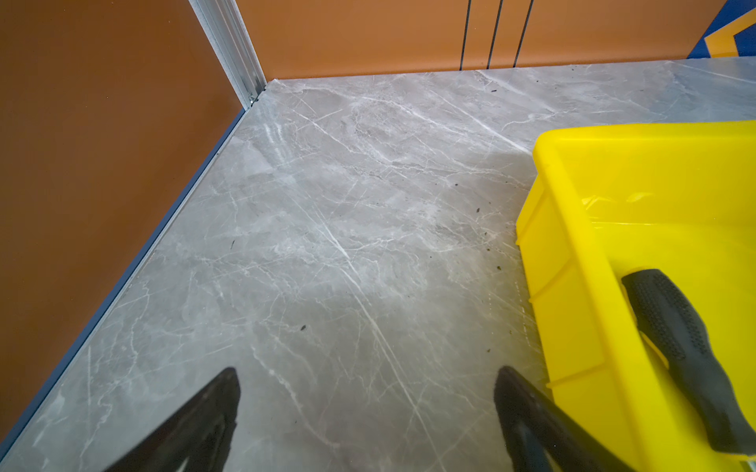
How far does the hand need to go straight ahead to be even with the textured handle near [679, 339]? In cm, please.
3.4 cm from the fingertips.

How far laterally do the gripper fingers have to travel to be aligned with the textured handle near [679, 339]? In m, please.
0.159 m right, more or less.

